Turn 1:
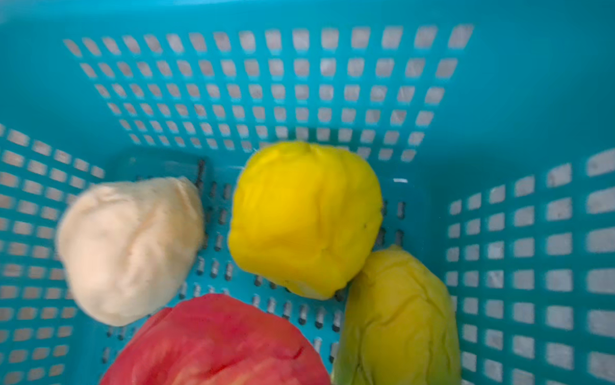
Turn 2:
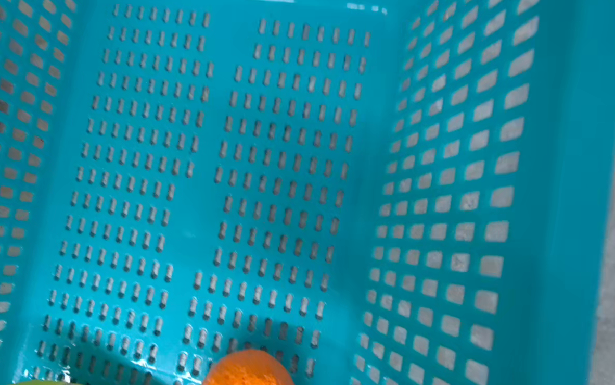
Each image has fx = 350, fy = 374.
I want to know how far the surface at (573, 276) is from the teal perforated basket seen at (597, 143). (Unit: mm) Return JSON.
{"value_mm": 34}
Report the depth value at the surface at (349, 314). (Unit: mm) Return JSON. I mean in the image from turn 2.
{"value_mm": 205}
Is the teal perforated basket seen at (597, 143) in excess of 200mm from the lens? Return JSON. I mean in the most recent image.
{"value": false}
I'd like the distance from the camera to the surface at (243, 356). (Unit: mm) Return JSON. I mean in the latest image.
{"value_mm": 179}
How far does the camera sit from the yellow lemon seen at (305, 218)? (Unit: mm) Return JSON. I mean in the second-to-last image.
{"value_mm": 150}
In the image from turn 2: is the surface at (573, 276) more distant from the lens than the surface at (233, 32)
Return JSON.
{"value": false}
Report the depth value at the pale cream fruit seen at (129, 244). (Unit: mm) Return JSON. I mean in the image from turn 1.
{"value_mm": 151}
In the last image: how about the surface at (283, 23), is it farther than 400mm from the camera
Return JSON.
{"value": false}
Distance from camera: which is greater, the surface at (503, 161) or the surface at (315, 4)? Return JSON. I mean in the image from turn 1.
{"value": "surface at (503, 161)"}
